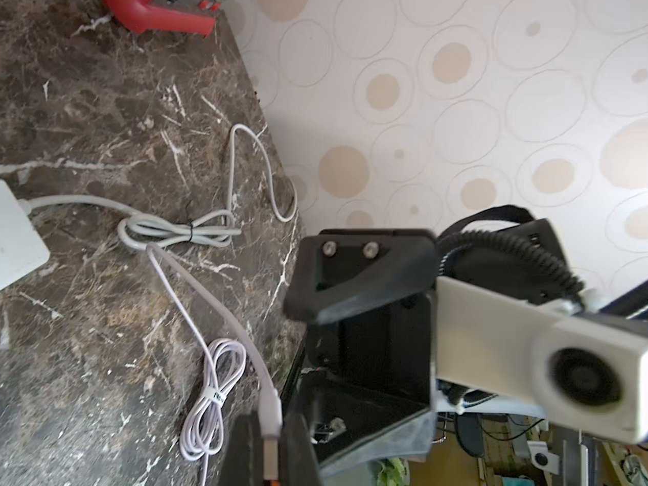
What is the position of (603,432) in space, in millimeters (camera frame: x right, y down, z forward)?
(99, 64, 145)

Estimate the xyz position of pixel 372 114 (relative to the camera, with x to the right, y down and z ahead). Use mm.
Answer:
(86, -228, 668)

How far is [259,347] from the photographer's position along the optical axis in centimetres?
47.8

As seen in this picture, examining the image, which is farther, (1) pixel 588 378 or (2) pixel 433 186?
(2) pixel 433 186

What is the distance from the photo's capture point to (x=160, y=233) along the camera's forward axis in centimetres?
32.8

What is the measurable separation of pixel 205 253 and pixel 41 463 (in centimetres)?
24.1

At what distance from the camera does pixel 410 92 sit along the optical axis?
0.64 metres

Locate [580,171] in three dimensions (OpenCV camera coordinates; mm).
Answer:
(418, -112, 653)

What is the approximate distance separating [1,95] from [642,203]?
87.2 cm

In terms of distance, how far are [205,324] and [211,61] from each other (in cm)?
36.7

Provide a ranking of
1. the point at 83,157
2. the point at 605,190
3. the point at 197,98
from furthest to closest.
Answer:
the point at 605,190 → the point at 197,98 → the point at 83,157

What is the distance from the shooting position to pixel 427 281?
0.17 m

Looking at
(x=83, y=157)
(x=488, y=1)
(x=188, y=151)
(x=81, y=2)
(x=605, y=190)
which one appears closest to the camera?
(x=83, y=157)

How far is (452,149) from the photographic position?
2.205 ft

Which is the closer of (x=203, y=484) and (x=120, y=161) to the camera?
(x=120, y=161)

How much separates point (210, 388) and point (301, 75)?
544 mm

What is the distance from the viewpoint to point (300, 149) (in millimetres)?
719

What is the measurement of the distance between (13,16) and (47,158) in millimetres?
111

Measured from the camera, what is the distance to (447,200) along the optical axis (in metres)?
0.72

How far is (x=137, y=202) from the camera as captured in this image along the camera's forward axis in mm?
321

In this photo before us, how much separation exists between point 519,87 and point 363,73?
248 millimetres

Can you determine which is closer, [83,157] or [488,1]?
[83,157]

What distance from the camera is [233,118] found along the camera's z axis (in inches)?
20.76
